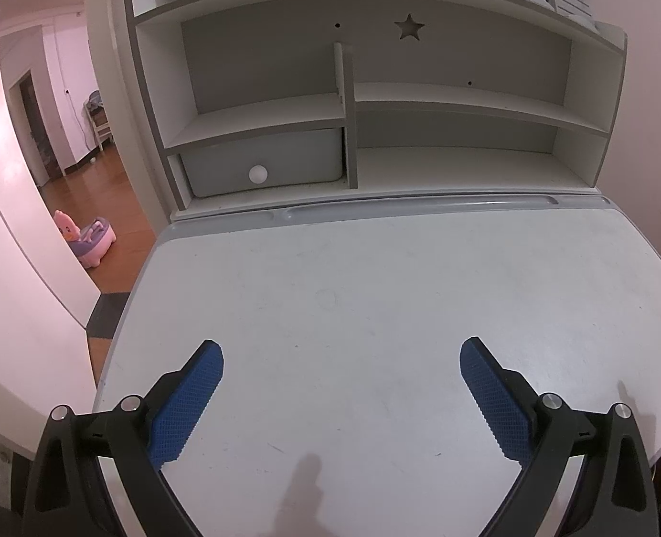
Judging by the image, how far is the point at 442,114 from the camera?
43.6 centimetres

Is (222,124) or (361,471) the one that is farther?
(222,124)

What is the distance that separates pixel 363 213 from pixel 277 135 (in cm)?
14.7

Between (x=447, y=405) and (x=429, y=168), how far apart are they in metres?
0.353

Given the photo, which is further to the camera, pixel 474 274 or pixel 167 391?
pixel 474 274

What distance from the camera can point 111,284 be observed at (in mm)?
1203

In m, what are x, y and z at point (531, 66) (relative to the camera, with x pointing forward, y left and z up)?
(0.350, -0.373, 0.375)

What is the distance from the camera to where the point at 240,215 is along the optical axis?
1.203ft

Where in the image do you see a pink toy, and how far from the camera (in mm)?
[86, 241], 1223 mm

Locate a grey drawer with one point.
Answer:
(261,164)

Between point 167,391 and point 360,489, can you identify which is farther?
point 360,489

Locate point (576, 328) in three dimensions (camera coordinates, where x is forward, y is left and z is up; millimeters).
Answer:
(206, -237, -61)

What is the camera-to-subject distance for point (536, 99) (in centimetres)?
39.3

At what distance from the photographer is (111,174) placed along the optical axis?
2.289 metres

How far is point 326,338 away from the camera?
0.235 metres

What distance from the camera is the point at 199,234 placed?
0.346 meters

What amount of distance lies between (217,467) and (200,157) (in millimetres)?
361

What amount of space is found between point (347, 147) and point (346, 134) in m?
0.018

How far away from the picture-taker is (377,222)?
335mm
